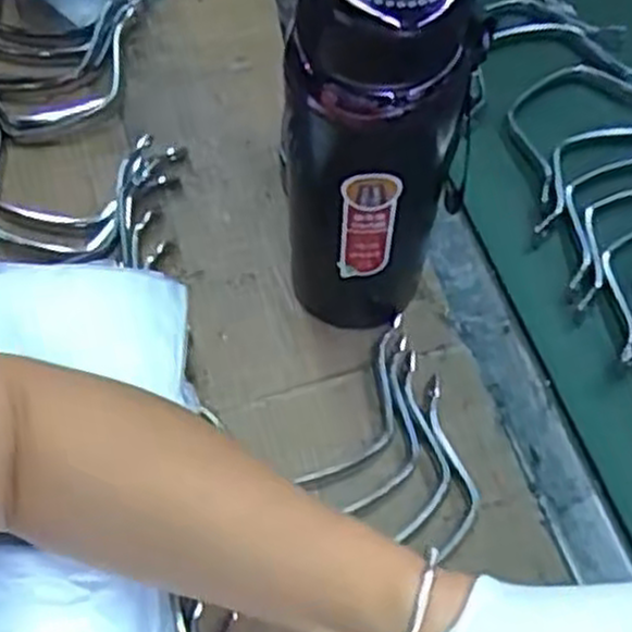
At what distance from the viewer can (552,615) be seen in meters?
0.311

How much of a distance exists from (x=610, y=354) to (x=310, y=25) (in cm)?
27.4

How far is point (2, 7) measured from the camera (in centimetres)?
62.3

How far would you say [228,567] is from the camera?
0.345m

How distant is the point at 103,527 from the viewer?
356mm

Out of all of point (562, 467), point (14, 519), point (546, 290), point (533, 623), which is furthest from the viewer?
point (546, 290)

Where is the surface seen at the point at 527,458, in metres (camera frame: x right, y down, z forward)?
(0.116, 0.079, 0.482)

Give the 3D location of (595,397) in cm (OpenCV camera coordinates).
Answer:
(15.9, 4.7, 50.2)

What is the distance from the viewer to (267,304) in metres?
0.522

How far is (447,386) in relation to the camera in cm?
50.4

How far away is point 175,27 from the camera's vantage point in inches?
24.79

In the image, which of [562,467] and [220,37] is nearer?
[562,467]

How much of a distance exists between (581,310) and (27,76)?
404 mm

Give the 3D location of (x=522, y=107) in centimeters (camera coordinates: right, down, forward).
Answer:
(14.0, -14.2, 59.3)

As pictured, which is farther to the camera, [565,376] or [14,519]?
[565,376]

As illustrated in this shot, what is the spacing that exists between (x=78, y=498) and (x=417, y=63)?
0.718 ft

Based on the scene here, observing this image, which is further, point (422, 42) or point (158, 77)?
point (158, 77)

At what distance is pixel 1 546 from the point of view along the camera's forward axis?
1.301ft

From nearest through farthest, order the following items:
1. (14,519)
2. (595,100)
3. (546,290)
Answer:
1. (14,519)
2. (546,290)
3. (595,100)

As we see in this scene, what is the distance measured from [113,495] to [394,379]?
202 mm

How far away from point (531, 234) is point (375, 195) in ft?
0.618

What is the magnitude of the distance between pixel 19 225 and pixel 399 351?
0.251 metres

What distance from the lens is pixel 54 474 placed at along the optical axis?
34.8 centimetres
